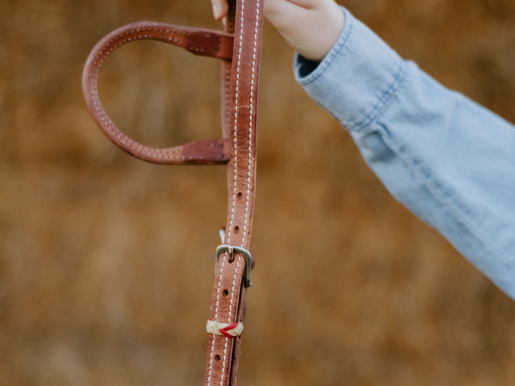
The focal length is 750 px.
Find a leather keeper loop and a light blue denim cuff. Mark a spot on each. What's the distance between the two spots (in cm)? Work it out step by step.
Leather keeper loop: pixel (168, 37), depth ≈ 58.3 cm
Light blue denim cuff: pixel (355, 77), depth ≈ 57.4 cm
Difference in the image plane ≈ 14.8 cm
Depth difference = 58.3 − 57.4 = 0.9 cm
Distance = √(difference in the image plane² + depth difference²) = √(14.8² + 0.9²) = 14.8 cm
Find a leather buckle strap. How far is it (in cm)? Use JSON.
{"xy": [232, 236], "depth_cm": 53.3}
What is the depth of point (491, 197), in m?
0.596
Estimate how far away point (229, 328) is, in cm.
52.0
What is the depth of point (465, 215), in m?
0.588
